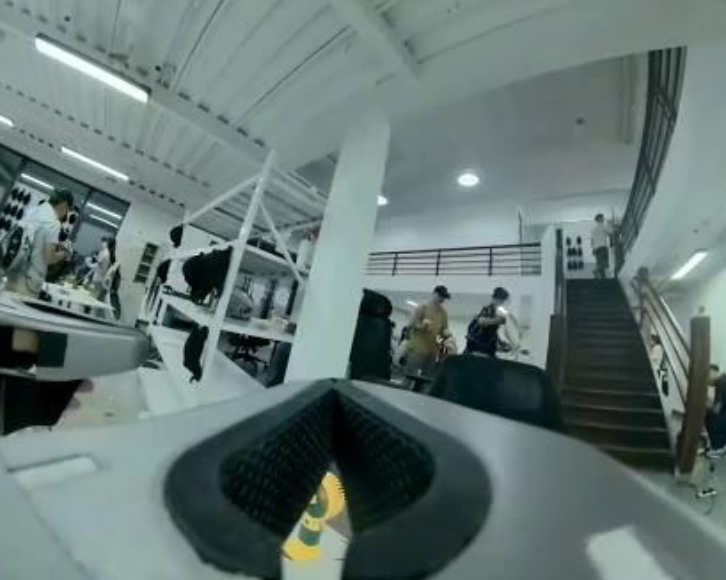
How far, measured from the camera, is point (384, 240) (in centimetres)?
814.6

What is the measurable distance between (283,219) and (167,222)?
403.3 centimetres

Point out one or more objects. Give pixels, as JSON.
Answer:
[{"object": "yellow toy", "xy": [311, 513]}]

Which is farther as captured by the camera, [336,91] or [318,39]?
[336,91]

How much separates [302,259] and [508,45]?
1.780 meters

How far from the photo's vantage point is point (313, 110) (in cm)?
198.3

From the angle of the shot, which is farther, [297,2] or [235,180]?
[235,180]

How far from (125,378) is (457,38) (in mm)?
4040

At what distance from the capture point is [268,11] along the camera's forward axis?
3.503 feet

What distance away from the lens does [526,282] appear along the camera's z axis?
18.263ft

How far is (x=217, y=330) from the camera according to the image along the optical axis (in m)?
1.158

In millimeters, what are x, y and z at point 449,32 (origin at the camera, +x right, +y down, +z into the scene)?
(564, -1486, 1138)

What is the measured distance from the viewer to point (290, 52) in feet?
4.571

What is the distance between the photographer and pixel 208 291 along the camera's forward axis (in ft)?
4.375

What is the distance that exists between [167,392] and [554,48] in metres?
3.633

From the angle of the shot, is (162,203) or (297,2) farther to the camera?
(162,203)

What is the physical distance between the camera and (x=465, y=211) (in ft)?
23.243

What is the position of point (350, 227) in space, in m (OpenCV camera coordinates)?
(-0.067, -0.348, 1.482)
